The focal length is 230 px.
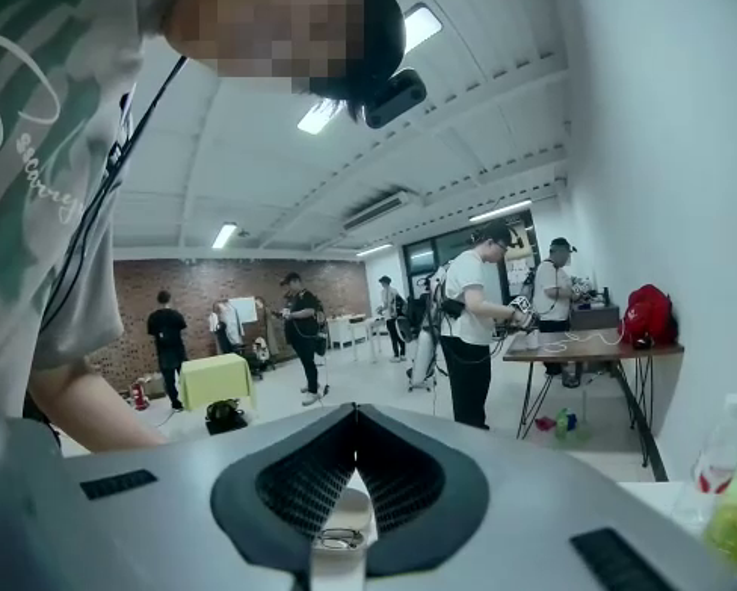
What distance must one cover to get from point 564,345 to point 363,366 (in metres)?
3.22

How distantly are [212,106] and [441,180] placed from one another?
10.610 feet

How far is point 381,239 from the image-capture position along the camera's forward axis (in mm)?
5044

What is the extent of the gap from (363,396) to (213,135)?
10.357 feet

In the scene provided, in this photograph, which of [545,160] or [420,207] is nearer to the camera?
[545,160]

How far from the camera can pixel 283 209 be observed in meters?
3.47

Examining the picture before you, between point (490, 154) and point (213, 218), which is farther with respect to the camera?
point (213, 218)

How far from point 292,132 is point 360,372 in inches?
134.23

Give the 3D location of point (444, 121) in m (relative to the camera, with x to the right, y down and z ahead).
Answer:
(0.747, -1.654, 1.815)

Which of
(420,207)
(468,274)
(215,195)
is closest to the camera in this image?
(468,274)

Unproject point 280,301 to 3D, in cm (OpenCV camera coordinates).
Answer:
(-197.9, 14.0, 488.0)

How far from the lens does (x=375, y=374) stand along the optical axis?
345.2 centimetres

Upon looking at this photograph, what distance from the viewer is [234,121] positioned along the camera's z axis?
1.53 meters

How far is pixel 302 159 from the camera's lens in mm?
2352

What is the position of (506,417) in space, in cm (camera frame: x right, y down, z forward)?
(121.9, 106.9, 170.5)

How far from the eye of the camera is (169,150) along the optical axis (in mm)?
1555

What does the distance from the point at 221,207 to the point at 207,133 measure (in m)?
1.78

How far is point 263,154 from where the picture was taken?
209.5 cm

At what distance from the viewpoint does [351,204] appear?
3759mm

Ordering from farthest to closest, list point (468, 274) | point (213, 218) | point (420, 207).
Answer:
point (420, 207) > point (213, 218) > point (468, 274)

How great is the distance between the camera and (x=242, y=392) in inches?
77.73

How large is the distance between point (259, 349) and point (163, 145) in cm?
364.5

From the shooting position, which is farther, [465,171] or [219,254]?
[219,254]
